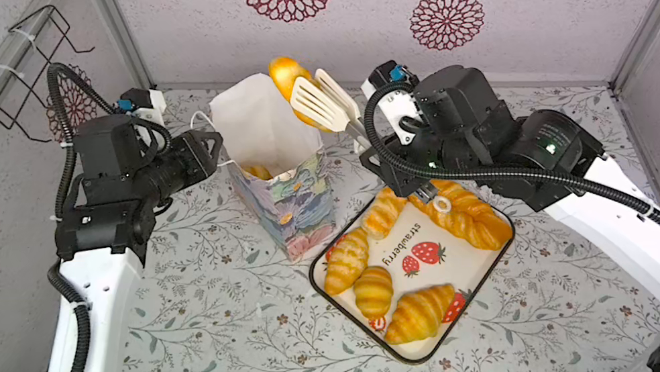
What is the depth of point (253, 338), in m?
0.858
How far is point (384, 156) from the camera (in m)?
0.476
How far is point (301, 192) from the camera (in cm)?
82.4
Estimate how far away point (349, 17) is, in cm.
114.0
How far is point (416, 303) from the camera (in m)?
0.846
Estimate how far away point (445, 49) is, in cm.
121.6
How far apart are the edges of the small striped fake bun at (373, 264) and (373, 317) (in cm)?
8.9
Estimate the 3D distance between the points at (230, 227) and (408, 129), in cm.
58.3
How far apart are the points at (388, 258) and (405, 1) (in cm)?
55.9
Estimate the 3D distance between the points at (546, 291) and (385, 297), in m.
0.301
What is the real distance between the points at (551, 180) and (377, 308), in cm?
53.0
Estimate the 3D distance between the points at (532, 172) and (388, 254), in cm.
56.5
